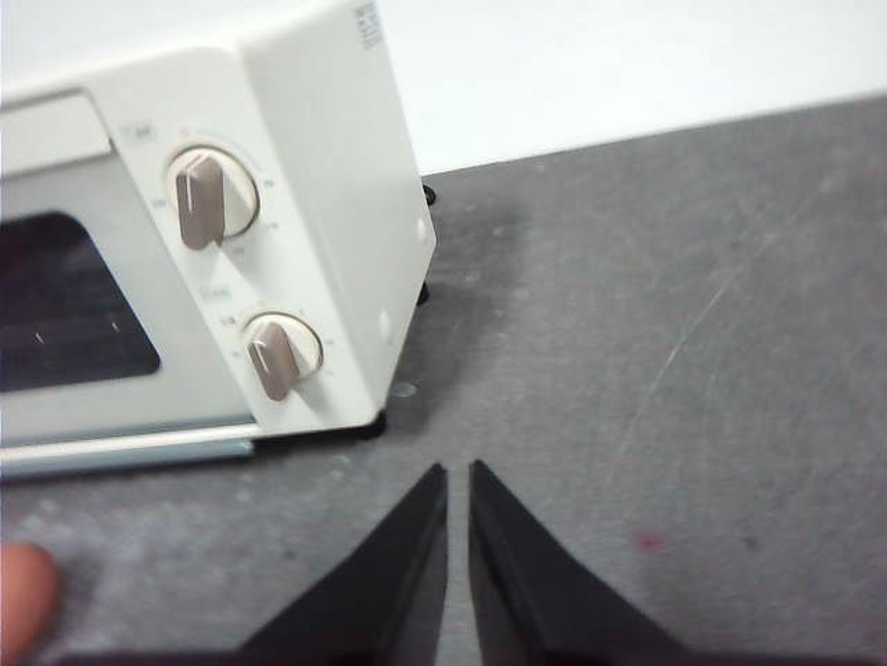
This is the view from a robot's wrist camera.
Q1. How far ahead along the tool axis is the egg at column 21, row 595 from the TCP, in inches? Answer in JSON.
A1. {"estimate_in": 4.0}

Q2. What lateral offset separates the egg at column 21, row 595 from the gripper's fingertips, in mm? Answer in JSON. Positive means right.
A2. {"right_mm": -184}

